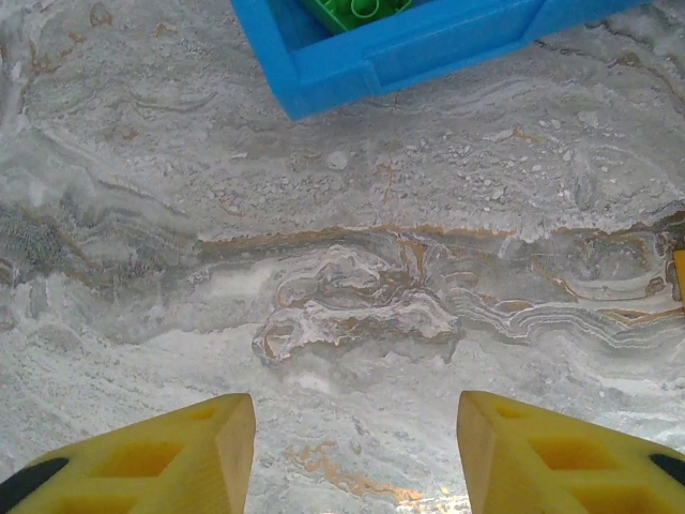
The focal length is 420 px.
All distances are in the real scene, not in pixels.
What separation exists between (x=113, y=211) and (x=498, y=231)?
209mm

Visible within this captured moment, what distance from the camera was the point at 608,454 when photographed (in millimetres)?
63

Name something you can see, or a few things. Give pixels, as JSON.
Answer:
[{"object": "green lego", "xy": [359, 11]}]

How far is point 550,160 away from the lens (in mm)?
206

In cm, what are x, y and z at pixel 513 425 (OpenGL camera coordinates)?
(2.9, -2.9, -7.2)

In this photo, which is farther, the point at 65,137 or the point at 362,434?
the point at 65,137

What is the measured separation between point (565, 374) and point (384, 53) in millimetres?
168

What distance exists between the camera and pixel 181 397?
8.84 inches

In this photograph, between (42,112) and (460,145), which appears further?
(42,112)

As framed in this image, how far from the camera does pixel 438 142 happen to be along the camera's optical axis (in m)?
0.21

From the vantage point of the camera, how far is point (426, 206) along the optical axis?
8.37 inches

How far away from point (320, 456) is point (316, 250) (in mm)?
106

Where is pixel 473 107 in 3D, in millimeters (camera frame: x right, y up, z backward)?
(64, 76, -212)

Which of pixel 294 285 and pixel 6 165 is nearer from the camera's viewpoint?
pixel 294 285

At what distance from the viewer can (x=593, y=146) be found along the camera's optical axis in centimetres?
20.3

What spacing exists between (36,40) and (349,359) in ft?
0.86

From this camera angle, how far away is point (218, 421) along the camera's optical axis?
0.08 m

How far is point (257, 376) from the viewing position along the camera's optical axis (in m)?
0.22
